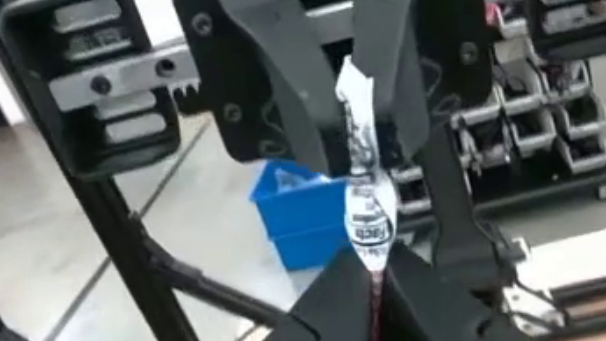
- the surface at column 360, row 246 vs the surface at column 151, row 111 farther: surface at column 151, row 111
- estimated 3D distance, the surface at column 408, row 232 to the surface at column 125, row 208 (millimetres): 1870
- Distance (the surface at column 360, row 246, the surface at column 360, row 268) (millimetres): 9
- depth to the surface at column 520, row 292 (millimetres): 695
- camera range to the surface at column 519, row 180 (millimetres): 2269
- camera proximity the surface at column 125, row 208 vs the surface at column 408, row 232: surface at column 125, row 208
